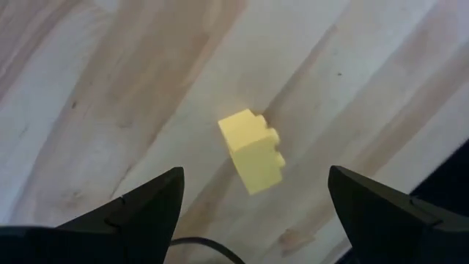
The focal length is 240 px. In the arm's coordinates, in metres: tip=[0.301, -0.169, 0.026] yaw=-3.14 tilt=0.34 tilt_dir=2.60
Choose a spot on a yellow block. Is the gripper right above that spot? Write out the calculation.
Yellow block: at (252, 151)
Spot straight below the gripper: (252, 166)
Offset right in the image: about 0.000 m
Offset up in the image: about 0.008 m
Image right, in the arm's axes = (cos(yaw), sin(yaw)) = (cos(-3.14), sin(-3.14)) = (-1.000, -0.002)
Image up, in the arm's axes = (-sin(yaw), cos(yaw)) = (0.002, -1.000)
Move = offset right * image right + offset up * image up = 0.000 * (-1.000, -0.002) + 0.008 * (0.002, -1.000) = (0.000, -0.008) m
New position = tip + move = (0.301, -0.169) + (0.000, -0.008) = (0.301, -0.177) m
Length of the move = sqrt(0.000^2 + (-0.008)^2) = 0.008 m
Lined up (within 0.02 m)? 0.008 < 0.02, so yes
